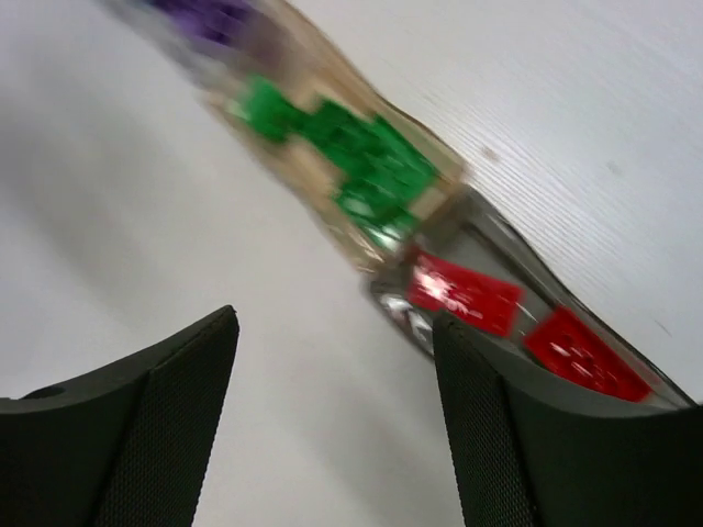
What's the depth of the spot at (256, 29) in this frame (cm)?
28.6 cm or so.
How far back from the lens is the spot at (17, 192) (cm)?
I'd say 39.3 cm.
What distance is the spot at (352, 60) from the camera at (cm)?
Estimated at 30.0 cm.
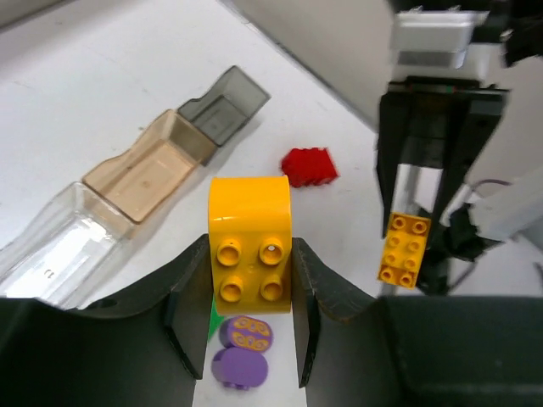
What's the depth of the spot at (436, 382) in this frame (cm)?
2.9 cm or so.
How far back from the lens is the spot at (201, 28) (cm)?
I'd say 64.7 cm.
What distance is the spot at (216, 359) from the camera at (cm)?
Estimated at 39.7 cm.
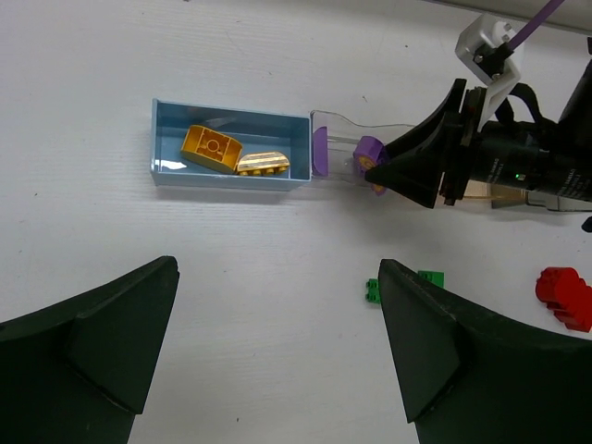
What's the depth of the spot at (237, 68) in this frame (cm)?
46.2 cm or so.
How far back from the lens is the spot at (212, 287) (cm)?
I'd say 43.1 cm.
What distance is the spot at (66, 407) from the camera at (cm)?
Estimated at 7.8 cm.
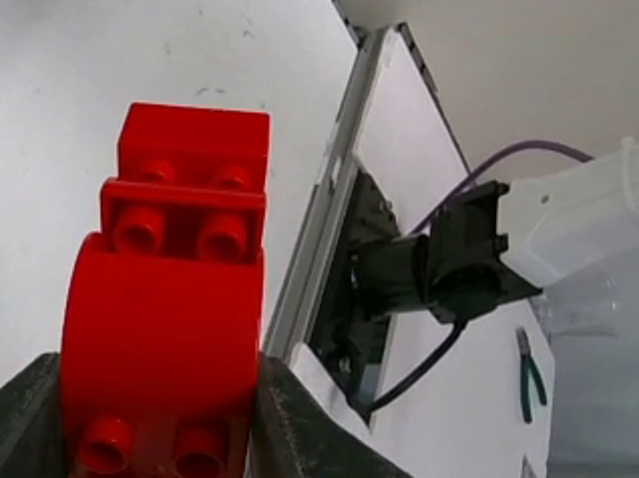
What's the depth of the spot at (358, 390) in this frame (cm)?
64.7 cm or so.
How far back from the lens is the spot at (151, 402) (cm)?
I'd say 12.7 cm.
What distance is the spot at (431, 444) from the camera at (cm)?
Estimated at 77.0 cm.
